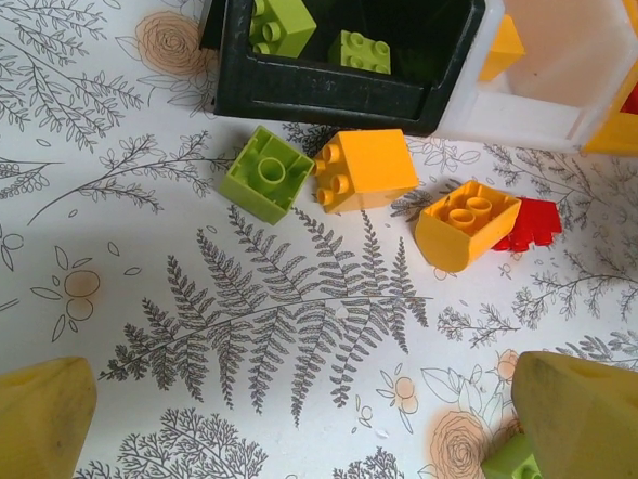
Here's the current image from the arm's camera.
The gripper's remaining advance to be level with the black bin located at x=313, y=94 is 132 mm.
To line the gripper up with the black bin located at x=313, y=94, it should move 6 mm to the right and 38 mm up.
